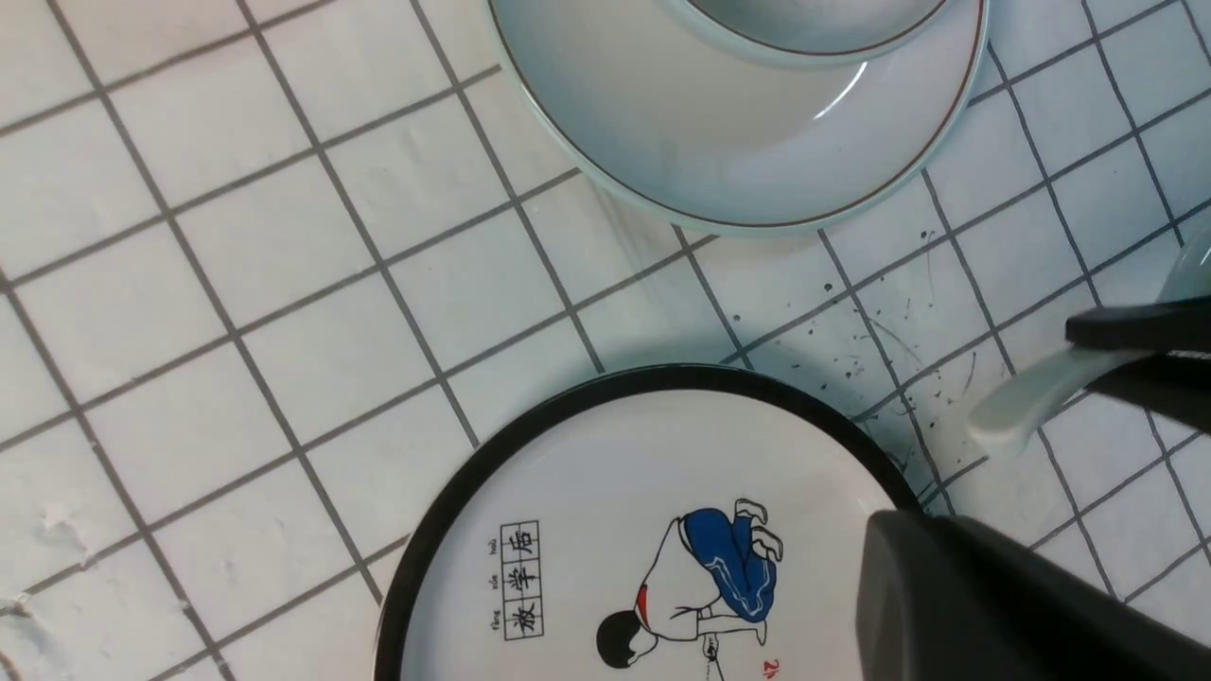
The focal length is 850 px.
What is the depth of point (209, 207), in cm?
25.5
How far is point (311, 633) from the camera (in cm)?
26.1
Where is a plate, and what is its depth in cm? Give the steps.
Pixel: (757, 141)
Edge pixels: (538, 116), (956, 116)
Size in pixels = 956 - 538 = 418 px
Real size ≈ 14.5 cm
Distance = focal length * real size / size in pixels = 850 * 14.5 / 418 = 29.5 cm
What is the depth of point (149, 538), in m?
0.250
